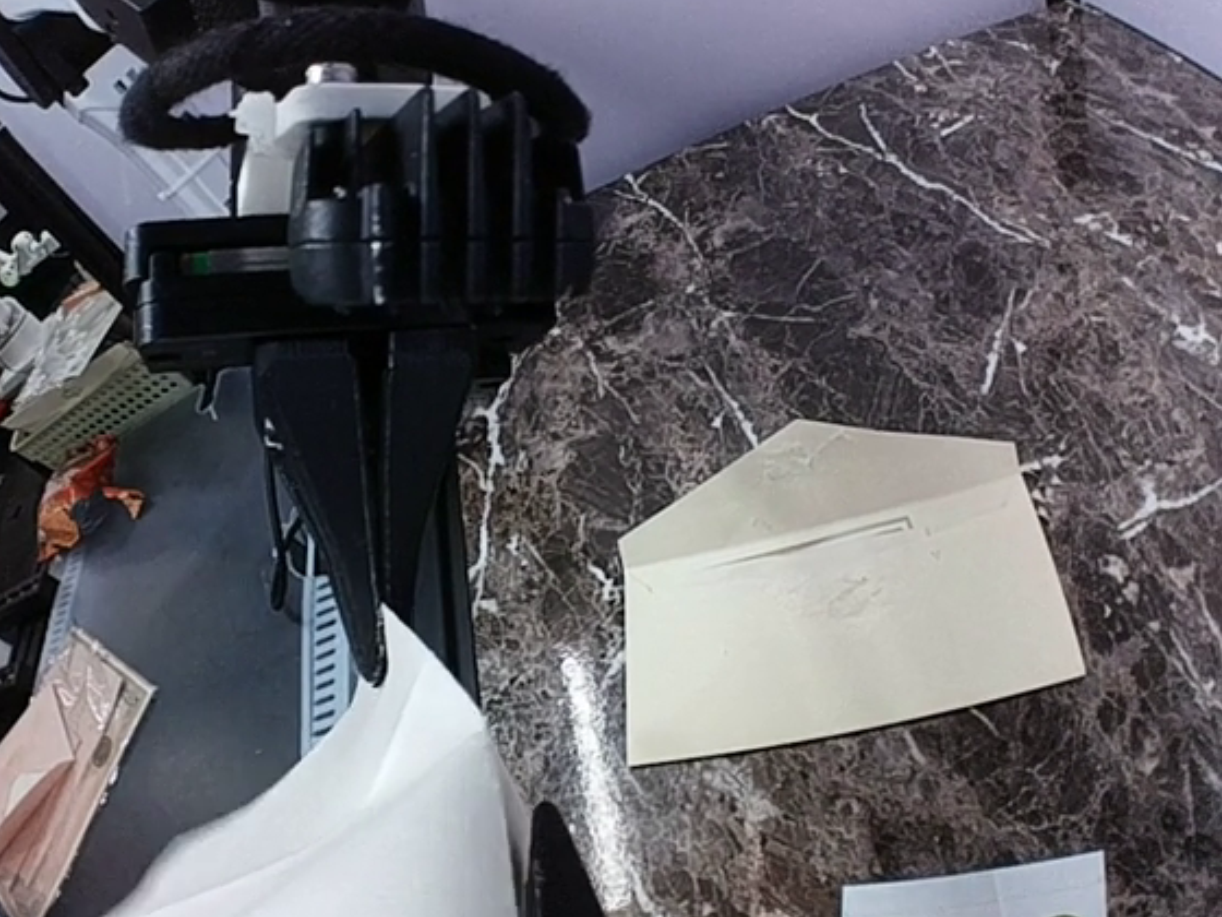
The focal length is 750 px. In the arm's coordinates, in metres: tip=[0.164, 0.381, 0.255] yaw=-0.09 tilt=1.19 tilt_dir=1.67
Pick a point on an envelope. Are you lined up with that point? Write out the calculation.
Envelope: pixel (852, 581)
Going straight down, the gripper lands at: (768, 914)
Offset right in the image: about 0.064 m
Offset up in the image: about 0.146 m
Image right, in the arm's axes = (cos(yaw), sin(yaw)) = (cos(-0.09), sin(-0.09)) = (0.996, -0.090)
Image up, in the arm's axes = (-sin(yaw), cos(yaw)) = (0.090, 0.996)
Move = offset right * image right + offset up * image up = 0.064 * (0.996, -0.090) + 0.146 * (0.090, 0.996) = (0.077, 0.140) m
New position = tip + move = (0.164, 0.381) + (0.077, 0.140) = (0.241, 0.521) m
Length of the move = sqrt(0.077^2 + 0.140^2) = 0.160 m
Lined up (within 0.02 m)? 0.160 >= 0.02, so no
